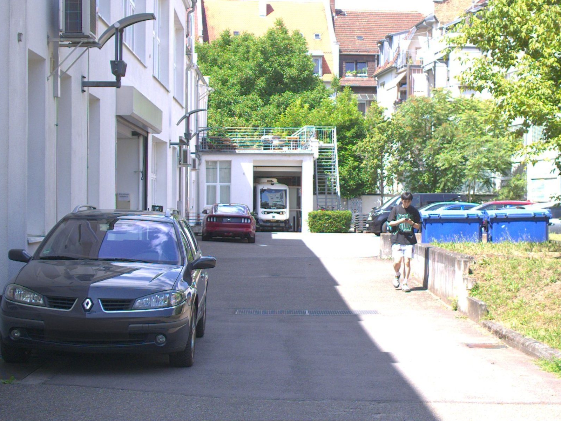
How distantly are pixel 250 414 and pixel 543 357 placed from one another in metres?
4.67

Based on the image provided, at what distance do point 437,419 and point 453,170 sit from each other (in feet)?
191

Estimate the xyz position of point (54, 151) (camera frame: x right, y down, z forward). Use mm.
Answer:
(-2898, -759, 15418)

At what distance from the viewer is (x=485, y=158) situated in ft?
206

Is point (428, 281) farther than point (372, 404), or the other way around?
point (428, 281)

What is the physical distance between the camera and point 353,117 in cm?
7057

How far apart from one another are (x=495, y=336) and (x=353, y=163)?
181ft

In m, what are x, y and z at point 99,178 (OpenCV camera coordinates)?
(-3.19, -0.55, 21.18)

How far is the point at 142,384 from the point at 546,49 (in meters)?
10.8

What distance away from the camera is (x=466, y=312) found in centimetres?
1775

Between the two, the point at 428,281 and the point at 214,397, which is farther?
the point at 428,281

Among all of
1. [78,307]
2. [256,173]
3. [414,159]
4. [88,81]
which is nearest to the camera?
[78,307]

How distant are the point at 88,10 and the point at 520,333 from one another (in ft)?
22.1

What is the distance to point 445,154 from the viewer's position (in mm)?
65205

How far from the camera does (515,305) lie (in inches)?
633

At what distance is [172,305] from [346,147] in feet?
188

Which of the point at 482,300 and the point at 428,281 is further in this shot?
the point at 428,281

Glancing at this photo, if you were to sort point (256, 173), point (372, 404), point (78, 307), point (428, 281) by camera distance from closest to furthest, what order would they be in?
1. point (372, 404)
2. point (78, 307)
3. point (428, 281)
4. point (256, 173)

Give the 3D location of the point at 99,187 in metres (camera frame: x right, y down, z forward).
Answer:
(-3.19, -0.41, 21.16)

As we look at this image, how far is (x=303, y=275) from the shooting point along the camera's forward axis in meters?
26.1

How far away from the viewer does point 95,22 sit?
1537 cm

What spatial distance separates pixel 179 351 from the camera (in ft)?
34.4

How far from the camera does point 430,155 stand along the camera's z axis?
68147 mm
